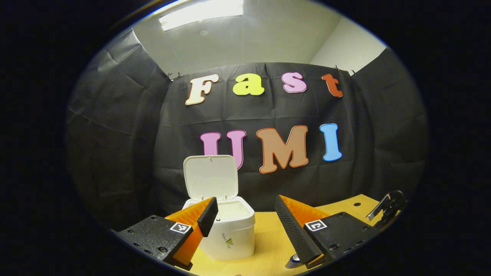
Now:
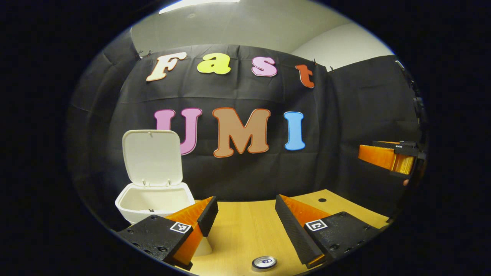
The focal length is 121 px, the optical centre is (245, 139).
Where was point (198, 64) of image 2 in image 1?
[233, 86]
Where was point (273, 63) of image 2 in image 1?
[301, 78]
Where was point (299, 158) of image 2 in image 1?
[336, 167]
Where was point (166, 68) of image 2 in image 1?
[203, 91]
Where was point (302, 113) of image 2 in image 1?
[336, 124]
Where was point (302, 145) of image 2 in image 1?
[339, 154]
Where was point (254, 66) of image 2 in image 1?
[284, 83]
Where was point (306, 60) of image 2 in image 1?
[328, 68]
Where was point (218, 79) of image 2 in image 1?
[254, 100]
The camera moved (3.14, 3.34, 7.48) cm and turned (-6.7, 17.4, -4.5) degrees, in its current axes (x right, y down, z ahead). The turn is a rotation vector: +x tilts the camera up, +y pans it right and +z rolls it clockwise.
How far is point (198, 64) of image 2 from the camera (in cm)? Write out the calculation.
Match in image 1: (233, 86)
Lens distortion: too large to triangulate
Depth: about 62.8 cm
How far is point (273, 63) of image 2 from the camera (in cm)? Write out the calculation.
Match in image 1: (301, 78)
Lens distortion: too large to triangulate
Depth: about 71.6 cm
